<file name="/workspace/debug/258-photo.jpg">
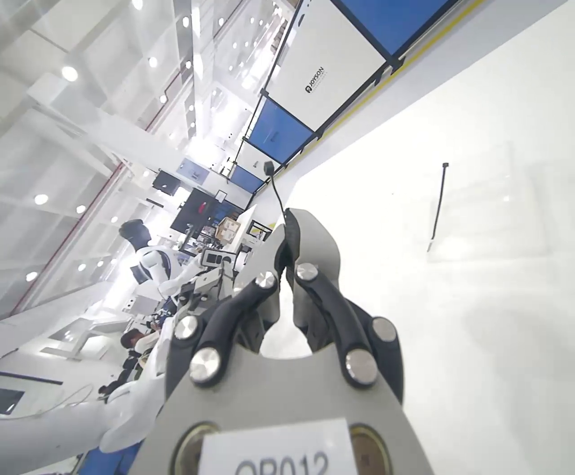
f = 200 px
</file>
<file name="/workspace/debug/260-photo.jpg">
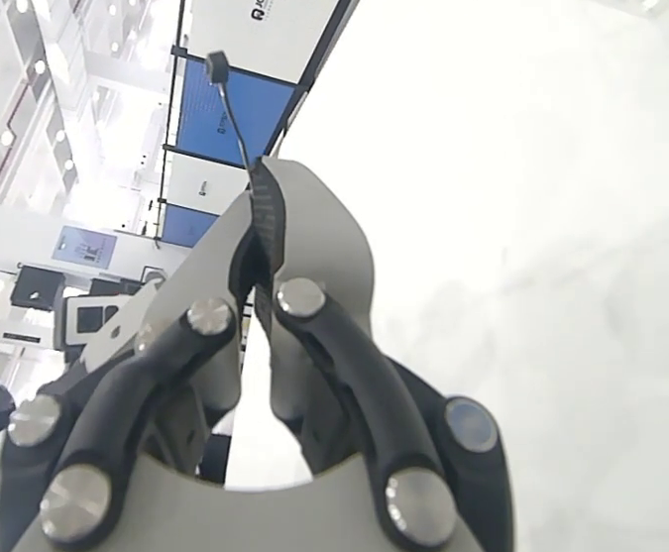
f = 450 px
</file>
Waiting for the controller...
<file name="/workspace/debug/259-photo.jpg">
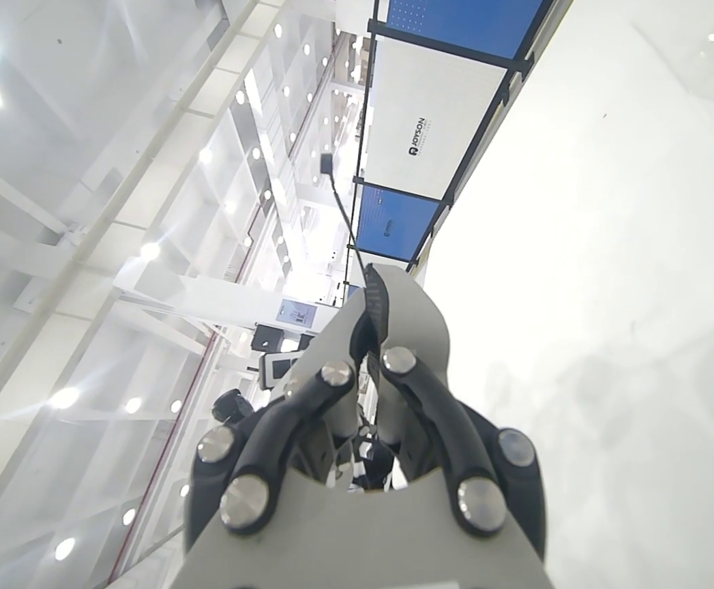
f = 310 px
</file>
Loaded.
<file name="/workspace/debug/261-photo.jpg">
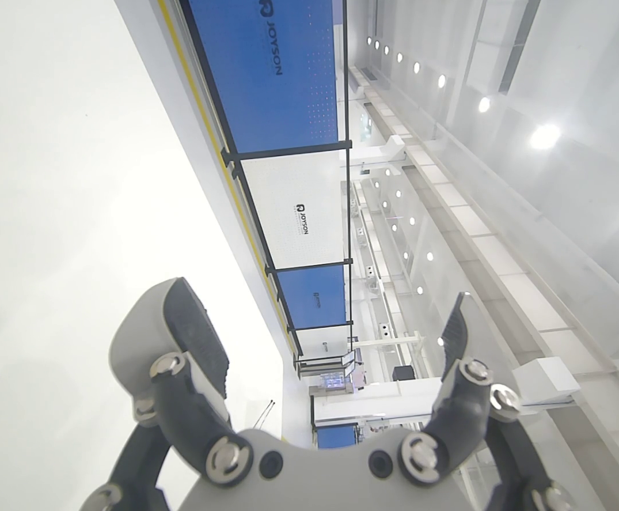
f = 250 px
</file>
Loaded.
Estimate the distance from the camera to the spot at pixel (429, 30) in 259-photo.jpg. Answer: The spot at pixel (429, 30) in 259-photo.jpg sits about 1.51 meters away.
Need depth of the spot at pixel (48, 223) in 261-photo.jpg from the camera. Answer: The spot at pixel (48, 223) in 261-photo.jpg sits about 0.19 meters away.
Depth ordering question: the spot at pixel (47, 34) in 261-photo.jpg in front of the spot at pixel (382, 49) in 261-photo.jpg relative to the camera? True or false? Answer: True.
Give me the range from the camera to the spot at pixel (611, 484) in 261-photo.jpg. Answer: About 2.36 meters from the camera.
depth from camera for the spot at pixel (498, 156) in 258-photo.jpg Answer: It's 0.22 meters away.
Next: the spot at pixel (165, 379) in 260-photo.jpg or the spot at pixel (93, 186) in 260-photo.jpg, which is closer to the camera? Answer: I'd say the spot at pixel (165, 379) in 260-photo.jpg.
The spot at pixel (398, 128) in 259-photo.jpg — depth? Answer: It's roughly 2.05 meters from the lens.
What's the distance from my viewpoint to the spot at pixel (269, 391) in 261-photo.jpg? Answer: Depth: 0.76 meters.
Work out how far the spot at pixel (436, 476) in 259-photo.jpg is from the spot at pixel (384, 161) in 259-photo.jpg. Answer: About 2.51 meters, straight-line.
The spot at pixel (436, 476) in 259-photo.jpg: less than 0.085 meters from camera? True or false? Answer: True.
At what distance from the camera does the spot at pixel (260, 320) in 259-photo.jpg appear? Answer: Approximately 3.99 meters.
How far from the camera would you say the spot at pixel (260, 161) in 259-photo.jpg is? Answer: It's roughly 5.44 meters from the lens.
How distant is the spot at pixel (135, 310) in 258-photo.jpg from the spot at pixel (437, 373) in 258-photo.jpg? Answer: Looks like 5.11 meters.
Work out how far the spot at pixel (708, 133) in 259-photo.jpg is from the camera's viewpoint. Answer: About 0.14 meters from the camera.
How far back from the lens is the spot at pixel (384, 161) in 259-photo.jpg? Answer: Looks like 2.33 meters.
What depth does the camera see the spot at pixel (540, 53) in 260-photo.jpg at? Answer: About 0.21 meters from the camera.
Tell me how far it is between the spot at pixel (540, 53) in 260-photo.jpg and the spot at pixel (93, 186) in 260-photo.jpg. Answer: Just about 6.16 meters.
